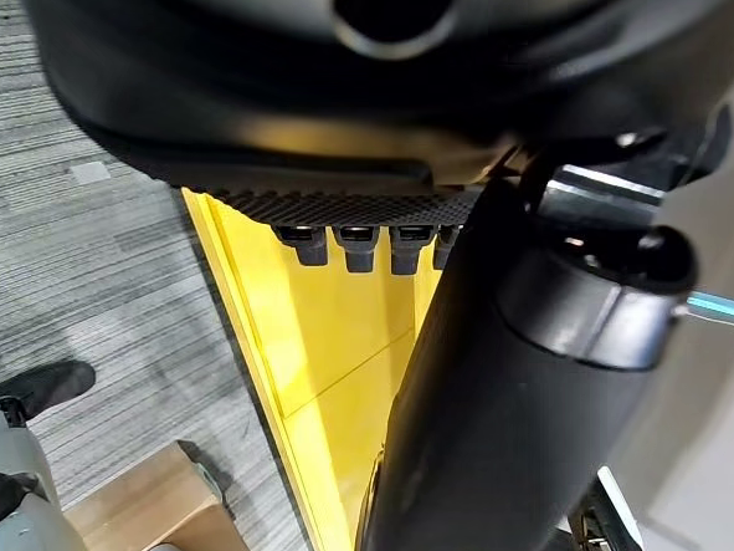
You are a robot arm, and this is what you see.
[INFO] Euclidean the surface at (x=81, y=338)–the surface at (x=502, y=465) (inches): 29.9
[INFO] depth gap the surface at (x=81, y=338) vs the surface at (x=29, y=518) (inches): 12.9
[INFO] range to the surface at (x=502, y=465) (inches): 3.0
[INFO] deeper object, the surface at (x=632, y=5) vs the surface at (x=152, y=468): surface at (x=152, y=468)
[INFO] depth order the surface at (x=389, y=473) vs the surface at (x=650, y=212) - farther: surface at (x=389, y=473)
